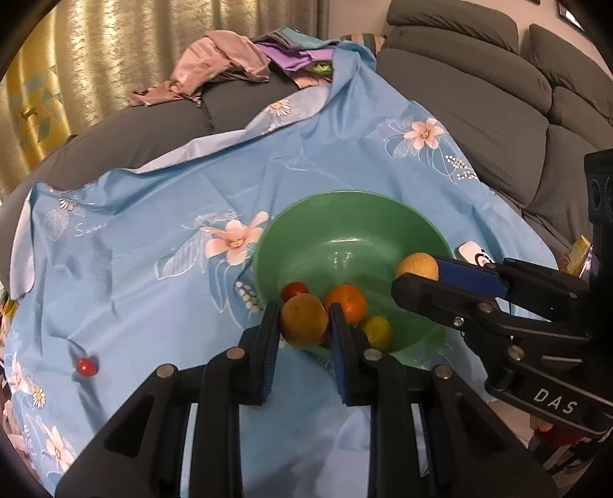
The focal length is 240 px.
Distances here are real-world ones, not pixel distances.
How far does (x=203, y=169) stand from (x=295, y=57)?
401 mm

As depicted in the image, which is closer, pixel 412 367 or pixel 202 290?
pixel 412 367

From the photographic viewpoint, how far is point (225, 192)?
411 mm

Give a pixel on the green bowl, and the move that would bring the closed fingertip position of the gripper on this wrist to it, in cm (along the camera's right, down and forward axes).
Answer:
[307, 230], offset (0.0, -6.0, 16.4)

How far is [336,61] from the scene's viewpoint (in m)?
0.490

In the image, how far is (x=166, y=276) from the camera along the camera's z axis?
276mm

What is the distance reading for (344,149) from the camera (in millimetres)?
551

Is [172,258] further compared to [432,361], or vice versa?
[172,258]

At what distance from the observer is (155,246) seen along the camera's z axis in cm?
32.6

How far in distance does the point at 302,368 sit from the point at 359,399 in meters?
0.146

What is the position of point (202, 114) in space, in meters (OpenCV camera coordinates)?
(-0.262, -0.340, 0.474)

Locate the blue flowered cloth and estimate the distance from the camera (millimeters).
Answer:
(153, 215), 388 millimeters

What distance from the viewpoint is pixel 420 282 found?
0.098 m

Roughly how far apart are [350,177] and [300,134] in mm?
170

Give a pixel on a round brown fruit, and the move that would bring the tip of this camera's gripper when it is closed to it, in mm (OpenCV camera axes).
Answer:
[304,320], offset (-1, -3, -26)

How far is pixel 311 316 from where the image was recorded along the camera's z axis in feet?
0.348

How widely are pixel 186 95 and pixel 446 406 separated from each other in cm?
67.1

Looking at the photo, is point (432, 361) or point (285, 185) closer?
point (432, 361)

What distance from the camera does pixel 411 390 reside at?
2.48 inches

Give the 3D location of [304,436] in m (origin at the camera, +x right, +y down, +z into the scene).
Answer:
(-0.003, 0.158, 0.154)

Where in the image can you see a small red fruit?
[86, 366]
